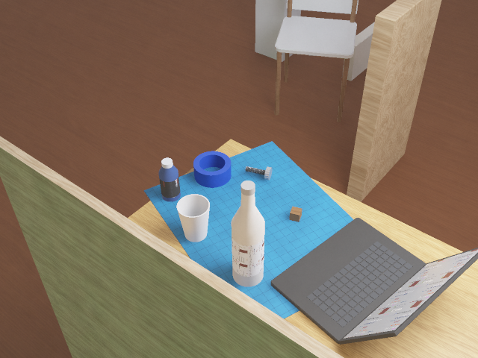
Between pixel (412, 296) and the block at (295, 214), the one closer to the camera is pixel (412, 296).
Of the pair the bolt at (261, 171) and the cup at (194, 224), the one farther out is the bolt.
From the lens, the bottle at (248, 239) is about 1.24 metres away.
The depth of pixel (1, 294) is 2.44 metres.
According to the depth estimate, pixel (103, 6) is 4.59 metres from the camera.
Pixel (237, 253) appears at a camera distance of 1.29 metres.
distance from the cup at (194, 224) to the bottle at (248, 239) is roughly 0.21 metres
